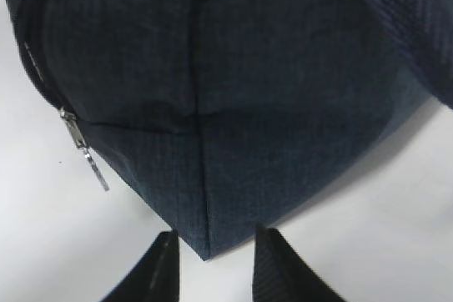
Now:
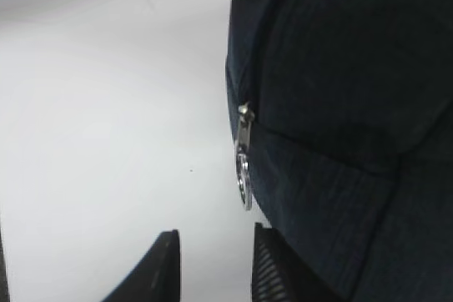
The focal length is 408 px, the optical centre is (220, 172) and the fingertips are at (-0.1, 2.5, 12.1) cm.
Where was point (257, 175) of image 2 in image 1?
[108, 158]
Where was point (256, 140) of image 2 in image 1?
[88, 133]
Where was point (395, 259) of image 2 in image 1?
[225, 192]
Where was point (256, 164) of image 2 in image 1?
[101, 150]
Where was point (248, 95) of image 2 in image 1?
[59, 101]
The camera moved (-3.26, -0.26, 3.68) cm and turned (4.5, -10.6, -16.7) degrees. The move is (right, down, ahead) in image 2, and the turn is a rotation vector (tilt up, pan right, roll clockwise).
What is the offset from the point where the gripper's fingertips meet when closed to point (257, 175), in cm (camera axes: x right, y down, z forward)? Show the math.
Same point in image 1: (108, 158)
Lens distortion: small
Corrected for the turn = (108, 158) rotated by (-4.5, 10.6, 16.7) degrees = (189, 170)
Disparity in x = 189 - 257 = -68 px
Pixels from centre = 189 - 220 = -31 px
Depth = (focal length * move right - pixels from centre * move ahead) / disparity = (408 * (-3.26) - (-31) * 3.68) / (-68) = (-1330.08 - (-114.08)) / (-68) = -1216 / (-68) = 17.9 cm
Right of the camera = (x - centre x) * depth / focal length = (257 - 220) * 17.9 / 408 = 1.6 cm
Down from the camera = (y - centre y) * depth / focal length = (175 - 172) * 17.9 / 408 = 0.1 cm
Offset = (right, down, depth) - fingertips = (1.6, 0.1, 17.9) - (-0.1, 2.5, 12.1) = (1.7, -2.4, 5.8) cm
If I closed now, would that point be between the fingertips? no
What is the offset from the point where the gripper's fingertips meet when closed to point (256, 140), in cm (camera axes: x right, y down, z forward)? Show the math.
Same point in image 1: (88, 133)
Lens distortion: small
Corrected for the turn = (88, 133) rotated by (-4.5, 10.6, 16.7) degrees = (178, 142)
Disparity in x = 178 - 256 = -78 px
Pixels from centre = 178 - 220 = -42 px
Depth = (focal length * move right - pixels from centre * move ahead) / disparity = (408 * (-3.26) - (-42) * 3.68) / (-78) = (-1330.08 - (-154.56)) / (-78) = -1175.52 / (-78) = 15.1 cm
Right of the camera = (x - centre x) * depth / focal length = (256 - 220) * 15.1 / 408 = 1.3 cm
Down from the camera = (y - centre y) * depth / focal length = (140 - 172) * 15.1 / 408 = -1.2 cm
Offset = (right, down, depth) - fingertips = (1.3, -1.2, 15.1) - (-0.1, 2.5, 12.1) = (1.4, -3.7, 3.0) cm
If I closed now, would that point be between the fingertips? no
